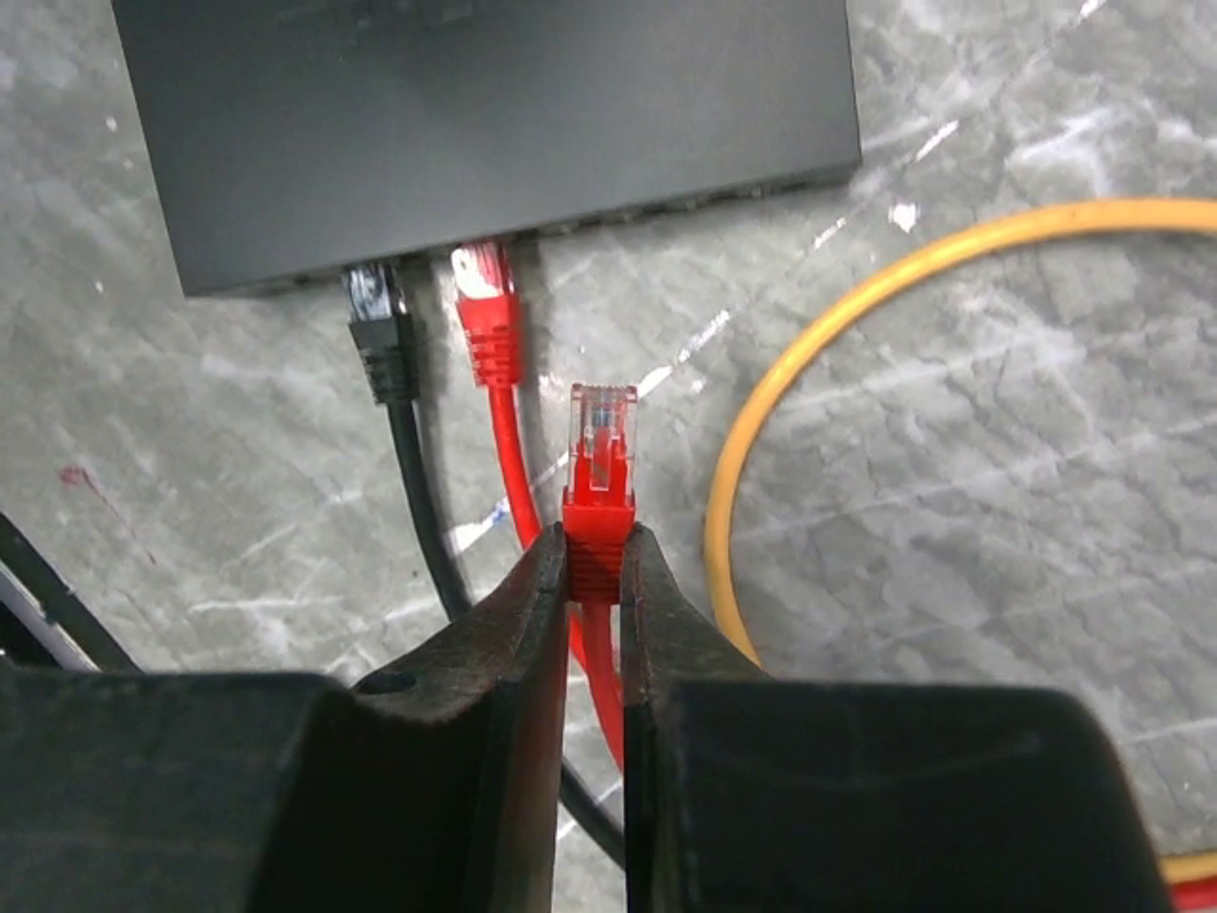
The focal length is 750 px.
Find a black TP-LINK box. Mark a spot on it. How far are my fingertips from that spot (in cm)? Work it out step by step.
Where the fingertips would meet: pixel (595, 545), depth ≈ 14.9 cm
Black TP-LINK box: pixel (328, 134), depth ≈ 16.5 cm
Ahead = object depth - fingertip depth = 16.5 - 14.9 = 1.6 cm
Right of the fingertips ≈ -6.0 cm
Down from the fingertips ≈ -8.9 cm
Distance = √(ahead² + right² + down²) = √(1.6² + (-6.0)² + (-8.9)²) = 10.9 cm
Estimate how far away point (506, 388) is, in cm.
18.1
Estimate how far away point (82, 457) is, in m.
0.224
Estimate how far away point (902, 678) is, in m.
0.191
